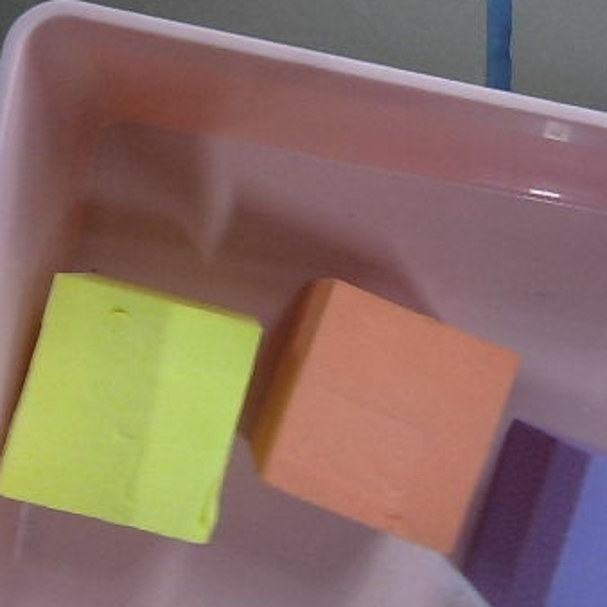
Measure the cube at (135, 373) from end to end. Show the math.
True size ~ 6.3 cm
Opposite edges: (100, 518), (155, 291)
Apparent size = sqrt((155 - 100)**2 + (518 - 291)**2) = 234 px
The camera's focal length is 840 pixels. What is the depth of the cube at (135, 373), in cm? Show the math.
Depth = focal length * true size / apparent size = 840 * 6.3 / 234 = 22.6 cm
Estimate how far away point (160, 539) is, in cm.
29.0
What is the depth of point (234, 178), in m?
0.305
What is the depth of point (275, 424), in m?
0.246
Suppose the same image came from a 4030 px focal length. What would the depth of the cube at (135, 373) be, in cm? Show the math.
Depth = focal length * true size / apparent size = 4030 * 6.3 / 234 = 108.5 cm
